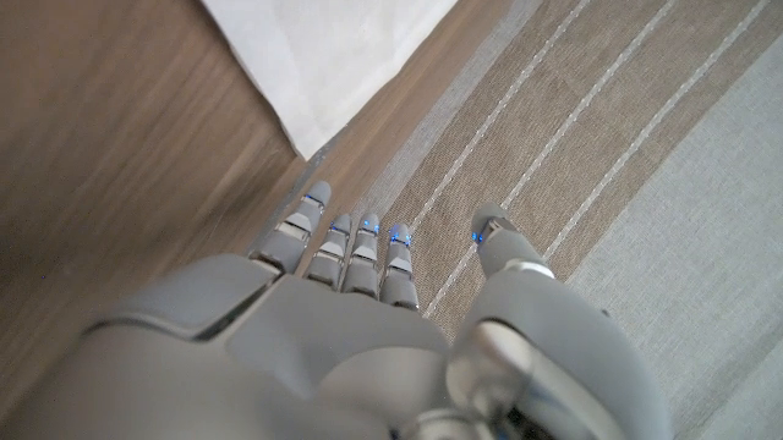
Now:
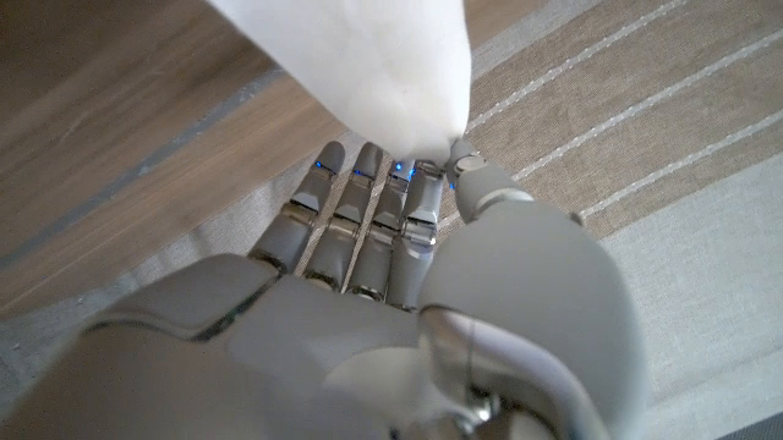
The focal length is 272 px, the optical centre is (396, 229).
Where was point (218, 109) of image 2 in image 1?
[302, 176]
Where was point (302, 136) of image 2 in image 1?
[348, 191]
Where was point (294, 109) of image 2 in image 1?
[346, 163]
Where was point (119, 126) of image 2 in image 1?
[245, 210]
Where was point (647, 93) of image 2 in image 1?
[630, 37]
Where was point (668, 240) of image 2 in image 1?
[716, 151]
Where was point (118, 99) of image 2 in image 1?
[249, 183]
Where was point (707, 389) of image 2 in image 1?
out of view
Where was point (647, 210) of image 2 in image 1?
[681, 133]
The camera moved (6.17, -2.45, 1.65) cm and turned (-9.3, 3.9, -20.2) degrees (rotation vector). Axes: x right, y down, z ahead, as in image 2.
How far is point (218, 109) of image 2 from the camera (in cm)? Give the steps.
Match in image 1: (302, 176)
Lens distortion: small, but non-square pixels can throw off triangulation
Depth ≈ 20.1 cm
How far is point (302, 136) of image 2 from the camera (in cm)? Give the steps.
Match in image 1: (348, 191)
Lens distortion: small
Without the rotation = (348, 191) rotated by (9.3, -3.9, 20.2) degrees = (352, 126)
Shift in x = 352 - 302 = 50 px
Pixels from centre = 352 - 396 = -44 px
Depth = (focal length · move right - pixels from centre · move ahead) / shift = (272 · 6.17 - (-44) · 1.65) / 50 = (1678.24 - (-72.6)) / 50 = 1750.84 / 50 = 35.0 cm
